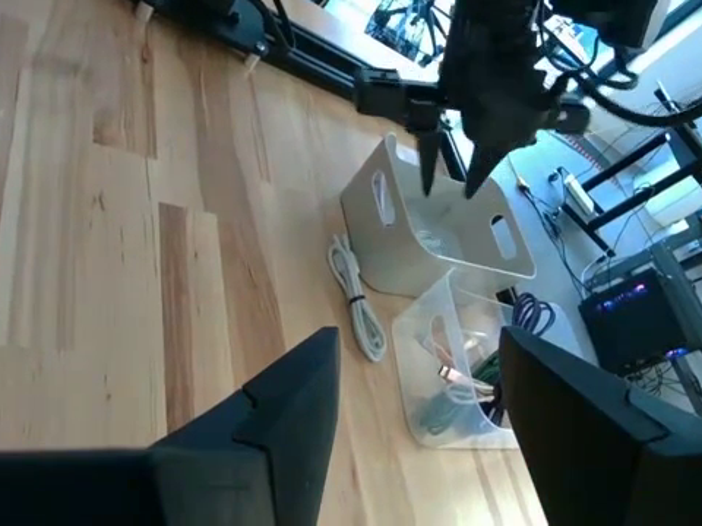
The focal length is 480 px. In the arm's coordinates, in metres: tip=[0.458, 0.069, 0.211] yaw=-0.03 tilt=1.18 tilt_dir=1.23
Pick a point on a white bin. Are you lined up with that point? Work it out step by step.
White bin: pixel (446, 329)
Going straight down, the gripper lands at: (149, 523)
Offset right in the image ≈ 0.168 m
Offset up in the image ≈ 0.152 m
Image right, in the arm's axes = (cos(yaw), sin(yaw)) = (cos(-0.03), sin(-0.03)) = (1.000, -0.030)
Image up, in the arm's axes = (-sin(yaw), cos(yaw)) = (0.030, 1.000)
Move = offset right × image right + offset up × image up = 0.168 × (1.000, -0.030) + 0.152 × (0.030, 1.000) = (0.173, 0.147) m
Target = tip + move = (0.458, 0.069) + (0.173, 0.147) = (0.631, 0.216) m
Distance to move = √(0.173² + 0.147²) = 0.227 m
Lined up (within 0.02 m)? 0.227 ≥ 0.02, so no
